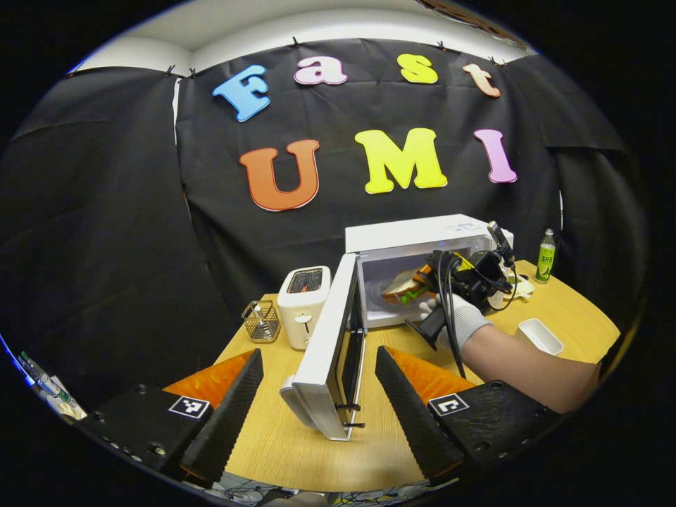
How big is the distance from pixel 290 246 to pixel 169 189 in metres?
0.539

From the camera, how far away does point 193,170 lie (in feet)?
2.291

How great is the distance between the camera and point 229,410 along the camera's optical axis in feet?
0.225

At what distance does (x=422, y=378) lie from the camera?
0.098 metres

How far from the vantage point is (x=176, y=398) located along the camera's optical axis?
58 mm

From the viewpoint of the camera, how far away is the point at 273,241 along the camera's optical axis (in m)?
0.823

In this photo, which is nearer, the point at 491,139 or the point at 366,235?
the point at 366,235

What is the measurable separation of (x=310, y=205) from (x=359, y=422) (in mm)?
763

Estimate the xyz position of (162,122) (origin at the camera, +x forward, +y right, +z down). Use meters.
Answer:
(0.525, -0.676, -0.595)

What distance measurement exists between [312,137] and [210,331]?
96.2 cm

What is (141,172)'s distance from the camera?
0.503 metres

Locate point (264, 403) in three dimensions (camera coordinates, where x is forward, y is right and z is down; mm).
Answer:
(323, -135, 328)

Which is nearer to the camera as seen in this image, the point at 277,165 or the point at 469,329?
the point at 469,329

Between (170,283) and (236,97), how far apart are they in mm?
890

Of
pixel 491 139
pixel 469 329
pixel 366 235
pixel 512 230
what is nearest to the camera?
pixel 469 329

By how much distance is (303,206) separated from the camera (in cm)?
81.1

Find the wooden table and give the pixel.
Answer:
(297, 436)

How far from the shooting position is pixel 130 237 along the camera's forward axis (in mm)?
490
